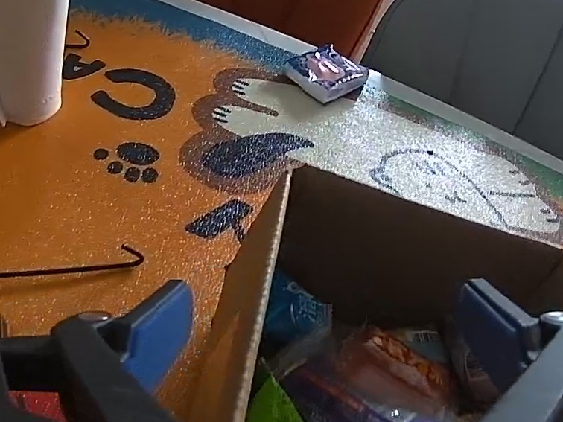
I need the width of the small blue-and-pink snack packet. I need it in cm. Digits only. It may not be in the frame, in which case answer "null".
6.4
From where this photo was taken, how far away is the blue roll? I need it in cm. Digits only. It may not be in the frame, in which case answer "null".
null
Find a paper towel roll and give the pixel. It may not be in the frame, in which case answer "null".
17,8
what depth is the open cardboard box at pixel 372,246 at
I need it in cm. Digits only. It may not be in the frame, in which case answer "null".
26.9
